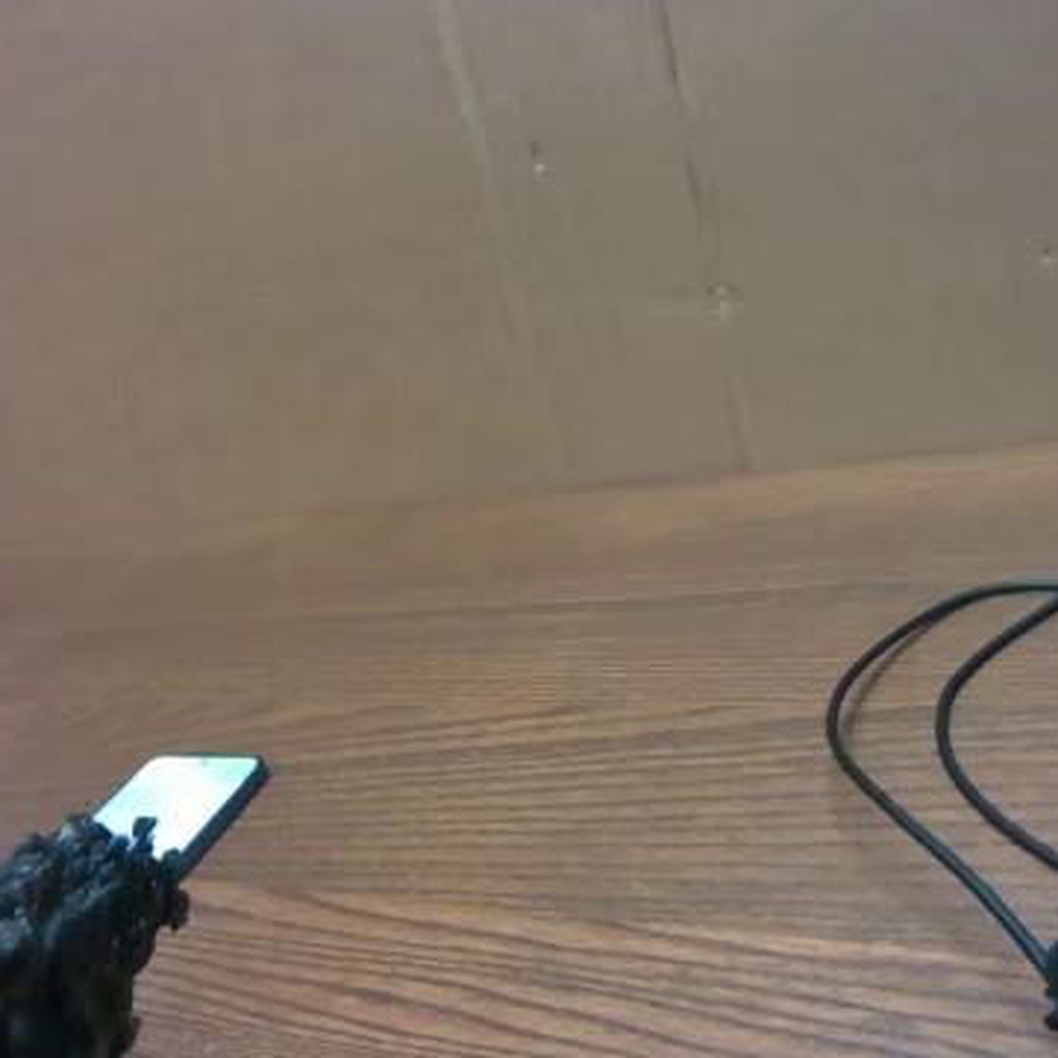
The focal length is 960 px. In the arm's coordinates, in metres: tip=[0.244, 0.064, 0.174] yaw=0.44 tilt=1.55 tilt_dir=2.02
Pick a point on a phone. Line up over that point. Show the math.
Phone: pixel (192, 792)
Spot straight below the gripper: below the image
Gap right in the image ≈ -0.251 m
Gap up in the image ≈ 0.276 m
Image right, in the arm's axes = (cos(yaw), sin(yaw)) = (cos(0.44), sin(0.44)) = (0.905, 0.426)
Image up, in the arm's axes = (-sin(yaw), cos(yaw)) = (-0.426, 0.905)
Move = gap right × image right + gap up × image up = -0.251 × (0.905, 0.426) + 0.276 × (-0.426, 0.905) = (-0.345, 0.143) m
New position = tip + move = (0.244, 0.064) + (-0.345, 0.143) = (-0.101, 0.207) m
Length of the move = √((-0.345)² + 0.143²) = 0.373 m
Lined up before the move (within 0.02 m)? 0.373 ≥ 0.02, so no
